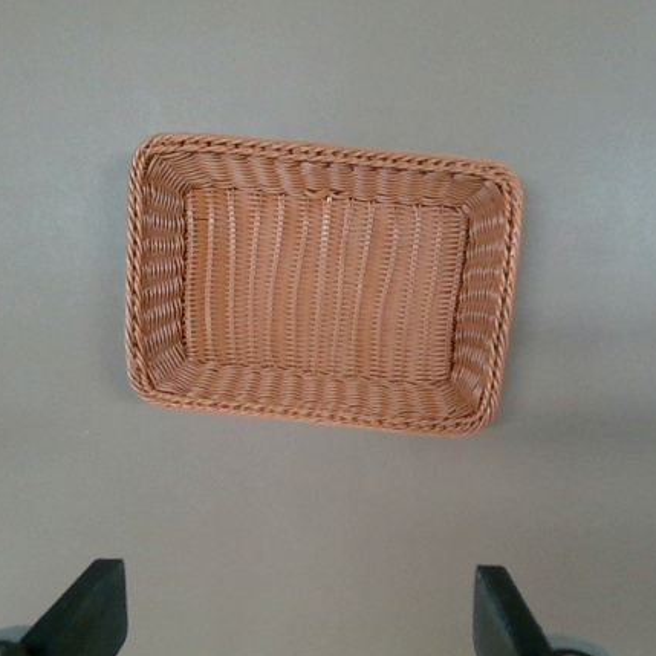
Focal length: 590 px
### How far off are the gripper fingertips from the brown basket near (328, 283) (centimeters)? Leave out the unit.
44.9

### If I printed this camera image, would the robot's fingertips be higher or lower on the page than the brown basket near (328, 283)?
lower

